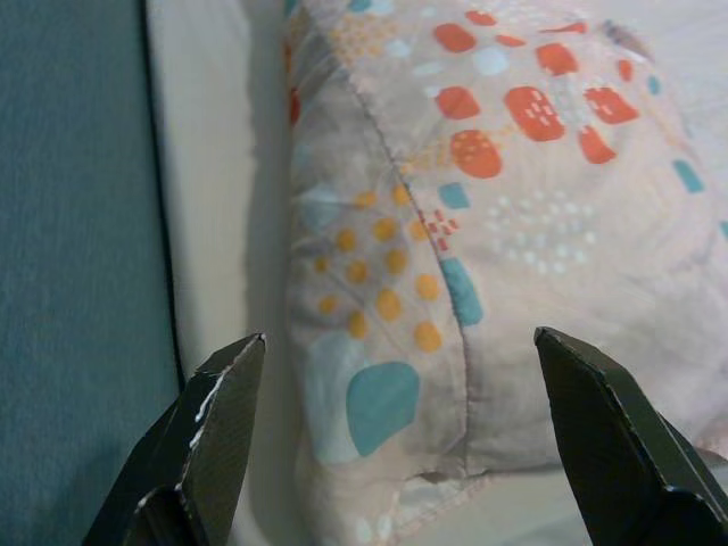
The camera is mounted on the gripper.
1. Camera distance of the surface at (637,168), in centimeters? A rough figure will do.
Approximately 28 centimeters
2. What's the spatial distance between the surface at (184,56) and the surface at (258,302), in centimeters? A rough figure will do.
Approximately 34 centimeters
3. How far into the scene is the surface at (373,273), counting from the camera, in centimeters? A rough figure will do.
Approximately 25 centimeters
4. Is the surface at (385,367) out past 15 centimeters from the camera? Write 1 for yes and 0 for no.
1
